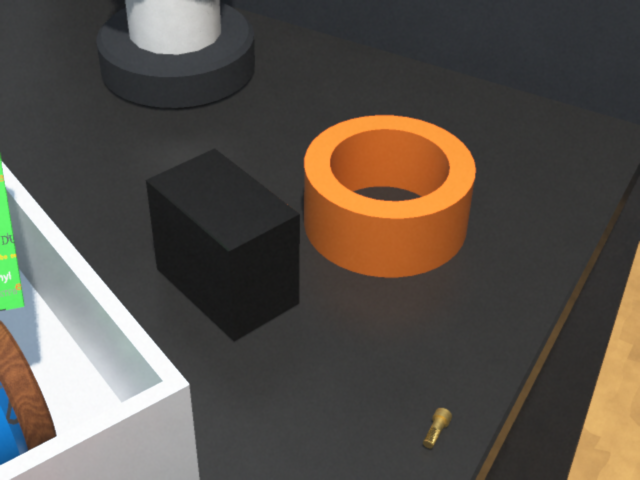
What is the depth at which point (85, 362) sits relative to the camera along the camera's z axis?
0.559m

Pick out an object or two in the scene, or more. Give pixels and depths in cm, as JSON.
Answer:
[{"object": "block", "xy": [225, 242], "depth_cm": 53.3}]

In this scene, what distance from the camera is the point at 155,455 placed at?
1.537ft

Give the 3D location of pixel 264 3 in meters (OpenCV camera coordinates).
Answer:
(-0.048, -0.205, 0.859)

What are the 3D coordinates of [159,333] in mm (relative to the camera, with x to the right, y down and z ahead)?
(-94, 55, 580)

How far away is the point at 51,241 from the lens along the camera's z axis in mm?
527

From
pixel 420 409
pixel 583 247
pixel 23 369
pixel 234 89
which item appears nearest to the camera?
pixel 23 369

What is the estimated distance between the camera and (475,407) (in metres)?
0.543

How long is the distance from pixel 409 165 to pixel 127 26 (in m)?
0.265

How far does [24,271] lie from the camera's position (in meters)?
0.606

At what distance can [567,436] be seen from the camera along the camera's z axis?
98.9cm

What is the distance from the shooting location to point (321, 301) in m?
0.603

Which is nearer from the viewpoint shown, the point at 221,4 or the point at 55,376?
the point at 55,376

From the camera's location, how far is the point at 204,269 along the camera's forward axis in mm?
564

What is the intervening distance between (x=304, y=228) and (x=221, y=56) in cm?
17.3

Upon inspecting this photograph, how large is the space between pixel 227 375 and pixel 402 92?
0.315 metres

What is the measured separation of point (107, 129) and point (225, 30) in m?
0.125

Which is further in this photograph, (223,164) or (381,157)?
(381,157)
